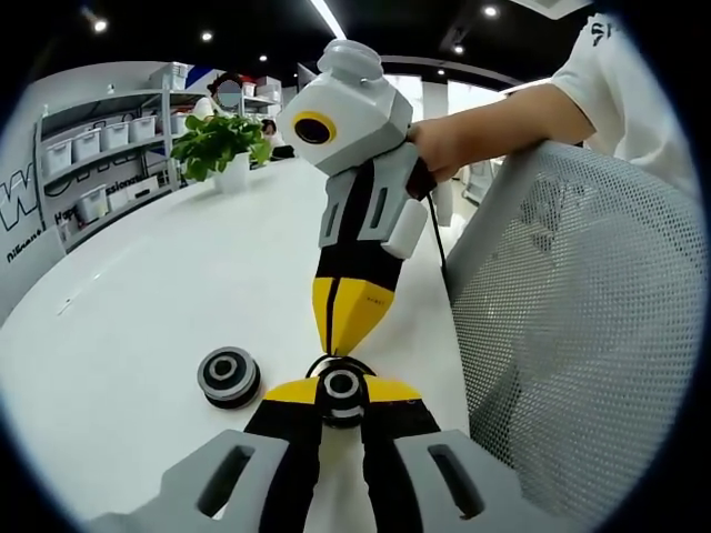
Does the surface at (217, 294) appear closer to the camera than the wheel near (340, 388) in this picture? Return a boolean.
False

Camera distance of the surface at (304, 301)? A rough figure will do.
Approximately 0.21 m

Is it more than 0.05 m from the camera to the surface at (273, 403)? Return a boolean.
True

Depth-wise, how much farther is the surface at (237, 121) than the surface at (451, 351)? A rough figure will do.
Approximately 0.45 m

